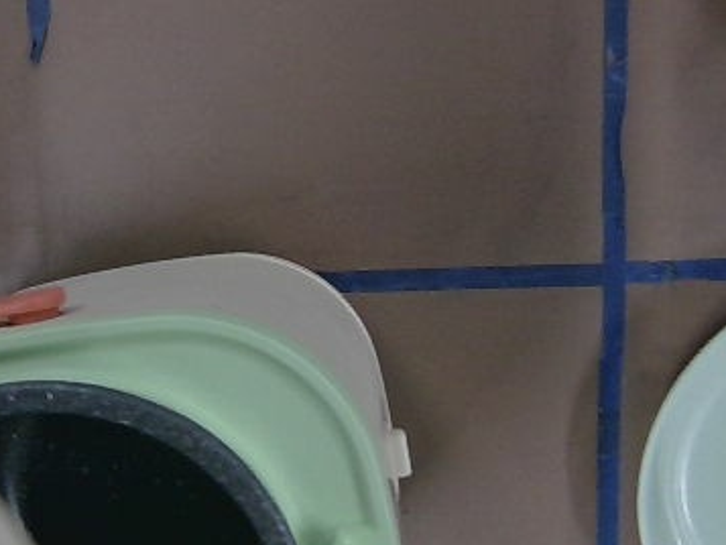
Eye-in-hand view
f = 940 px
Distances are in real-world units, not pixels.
Measure point 466,200 to point 580,470, straight line.
Answer:
135 millimetres
Point 369,493 is less than 120 millimetres from camera, true? Yes or no?
Answer:
no
From this vantage point, how far off is point 580,470?
Answer:
428 millimetres
please estimate depth for point 661,98
Answer:
395 millimetres
How far is point 466,200 from where the picture was taken?
Answer:
407 millimetres
